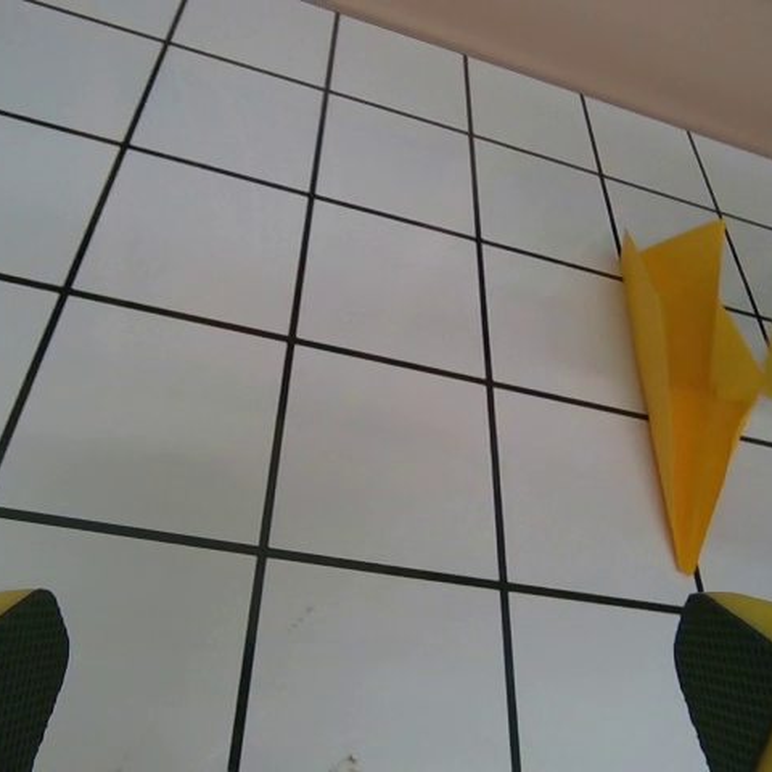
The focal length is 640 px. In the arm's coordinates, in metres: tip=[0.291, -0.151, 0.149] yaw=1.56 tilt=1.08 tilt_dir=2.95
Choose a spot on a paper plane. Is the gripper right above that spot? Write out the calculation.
Paper plane: pixel (687, 378)
Going straight down, the gripper lands at: (232, 725)
Gap right in the image ~ 0.220 m
Gap up in the image ~ 0.170 m
Image right, in the arm's axes = (cos(yaw), sin(yaw)) = (cos(1.56), sin(1.56)) = (0.011, 1.000)
Image up, in the arm's axes = (-sin(yaw), cos(yaw)) = (-1.000, 0.011)
Move = gap right * image right + gap up * image up = 0.220 * (0.011, 1.000) + 0.170 * (-1.000, 0.011) = (-0.168, 0.222) m
New position = tip + move = (0.291, -0.151) + (-0.168, 0.222) = (0.123, 0.071) m
Distance to move = sqrt((-0.168)**2 + 0.222**2) = 0.278 m
Lined up (within 0.02 m)? 0.278 >= 0.02, so no
